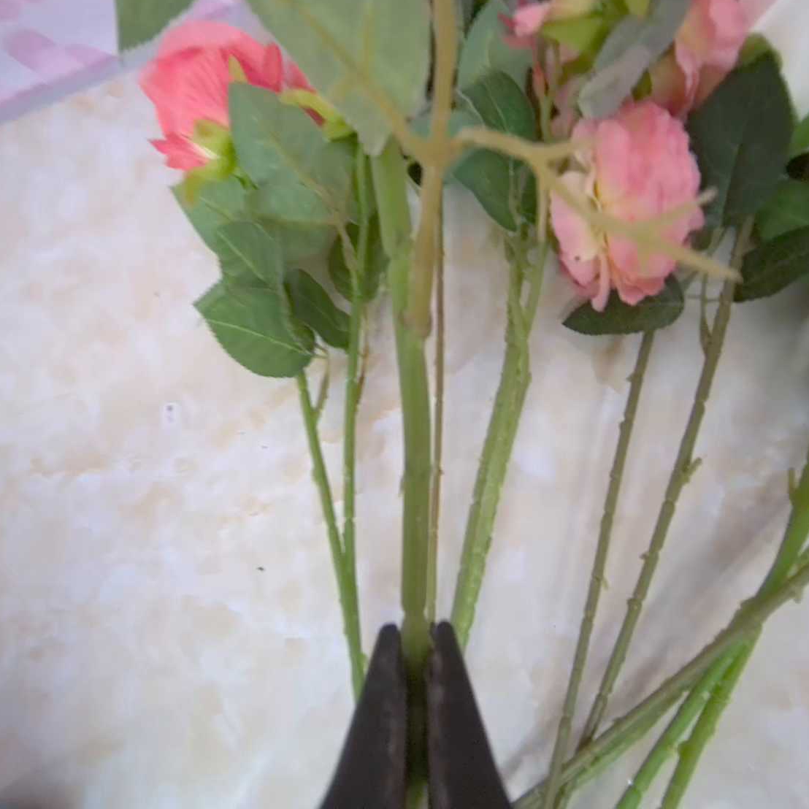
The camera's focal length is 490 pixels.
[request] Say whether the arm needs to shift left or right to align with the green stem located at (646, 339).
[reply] Right, that's it.
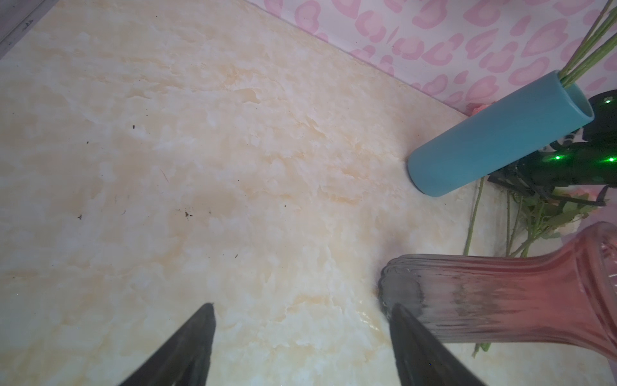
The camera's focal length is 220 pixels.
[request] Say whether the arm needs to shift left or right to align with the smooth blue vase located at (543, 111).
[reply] Right, that's it.
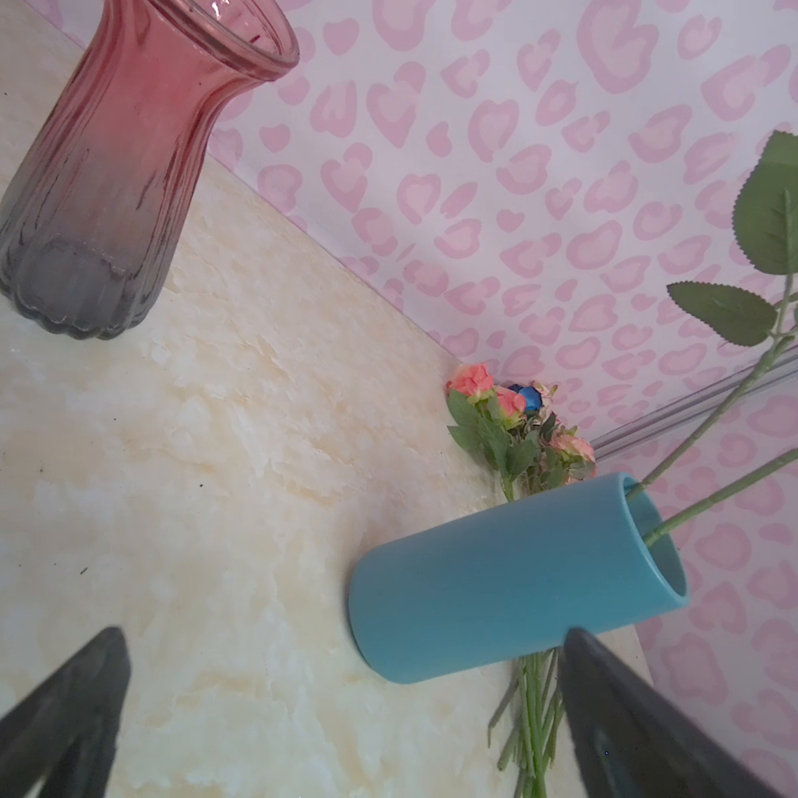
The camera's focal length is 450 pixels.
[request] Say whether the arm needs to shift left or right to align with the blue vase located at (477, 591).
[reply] Right, that's it.
